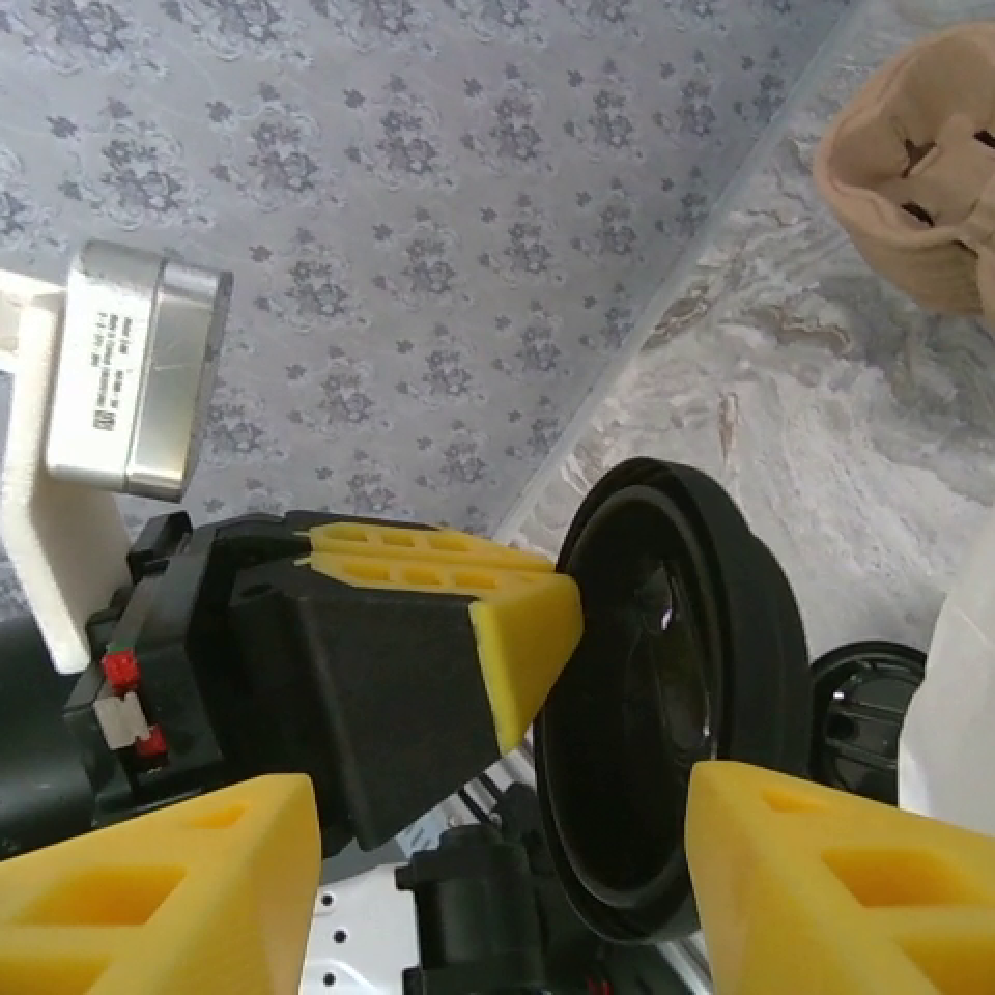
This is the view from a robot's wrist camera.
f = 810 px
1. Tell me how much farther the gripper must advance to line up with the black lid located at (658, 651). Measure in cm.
Roughly 8.6 cm
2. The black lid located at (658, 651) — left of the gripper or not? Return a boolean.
False
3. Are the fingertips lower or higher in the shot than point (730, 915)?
Higher
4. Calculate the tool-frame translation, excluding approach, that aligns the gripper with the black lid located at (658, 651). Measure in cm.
Right 3.8 cm, down 4.1 cm
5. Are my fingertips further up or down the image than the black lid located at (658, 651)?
Down
